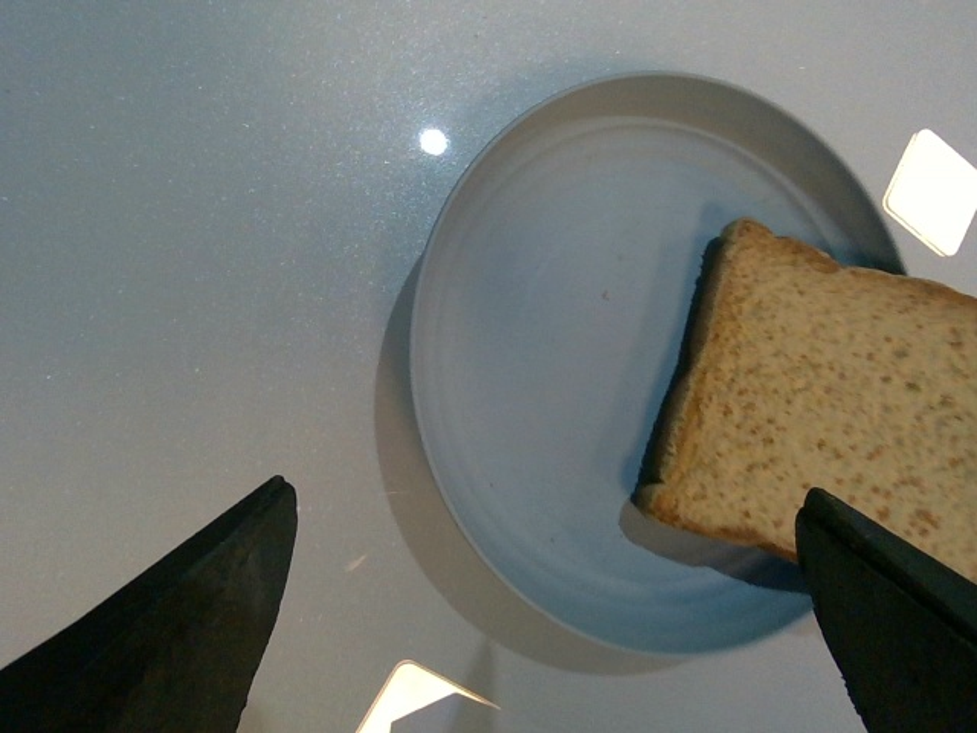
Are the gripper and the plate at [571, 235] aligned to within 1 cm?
No.
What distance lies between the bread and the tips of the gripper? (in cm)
Roughly 15.0 cm.
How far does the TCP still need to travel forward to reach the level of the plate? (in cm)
Roughly 13.4 cm.
